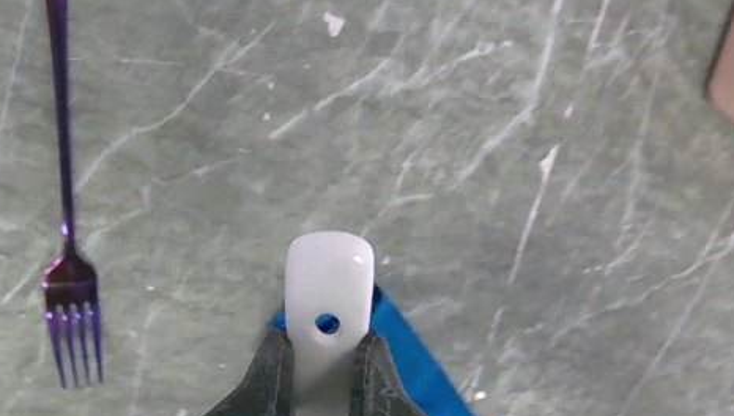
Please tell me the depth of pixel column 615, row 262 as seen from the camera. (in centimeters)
50.8 centimeters
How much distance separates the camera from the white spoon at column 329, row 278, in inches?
5.0 inches
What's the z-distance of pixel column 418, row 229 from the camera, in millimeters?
413 millimeters
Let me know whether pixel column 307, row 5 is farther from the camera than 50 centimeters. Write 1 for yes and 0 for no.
0
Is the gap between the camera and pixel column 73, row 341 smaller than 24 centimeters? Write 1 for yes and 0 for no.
0
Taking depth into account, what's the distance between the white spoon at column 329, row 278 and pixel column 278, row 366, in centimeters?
2.1 centimeters
